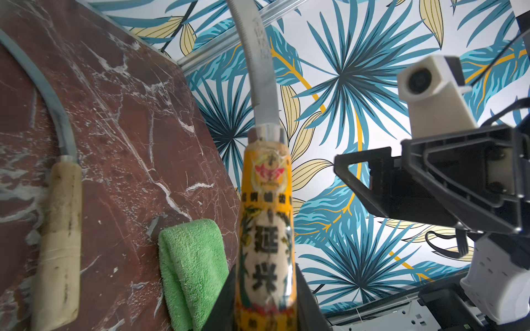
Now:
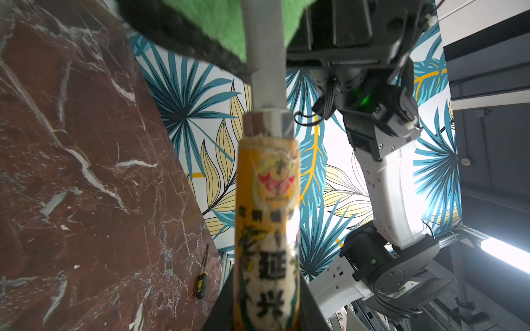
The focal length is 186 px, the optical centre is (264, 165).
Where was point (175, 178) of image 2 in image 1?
[228, 194]
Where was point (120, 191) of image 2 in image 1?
[190, 211]
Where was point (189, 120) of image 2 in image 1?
[235, 140]
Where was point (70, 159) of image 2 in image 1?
[158, 190]
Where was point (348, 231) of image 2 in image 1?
[405, 245]
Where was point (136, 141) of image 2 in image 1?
[198, 167]
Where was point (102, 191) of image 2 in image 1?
[179, 213]
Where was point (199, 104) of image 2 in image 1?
[243, 125]
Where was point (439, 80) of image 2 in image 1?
[516, 64]
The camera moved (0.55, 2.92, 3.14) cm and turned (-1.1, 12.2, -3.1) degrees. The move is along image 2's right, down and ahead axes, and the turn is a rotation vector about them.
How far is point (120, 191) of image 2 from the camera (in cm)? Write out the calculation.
Match in image 1: (190, 211)
Lens distortion: small
Corrected for the turn = (190, 211) rotated by (1.1, -12.2, 3.1) degrees = (137, 207)
Parallax in x = 137 - 120 = 17 px
Pixels from centre = 137 - 264 = -127 px
Depth = (focal length × move right - pixels from centre × move ahead) / parallax = (186 × 0.55 - (-127) × 3.14) / 17 = (102.3 - (-398.78)) / 17 = 501.08 / 17 = 29.5 cm
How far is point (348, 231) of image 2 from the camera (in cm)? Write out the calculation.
Match in image 1: (405, 245)
Lens distortion: small
Corrected for the turn = (405, 245) rotated by (1.1, -12.2, 3.1) degrees = (346, 237)
Parallax in y = 237 - 231 = 6 px, too small to triangulate
Depth ≈ 72.0 cm
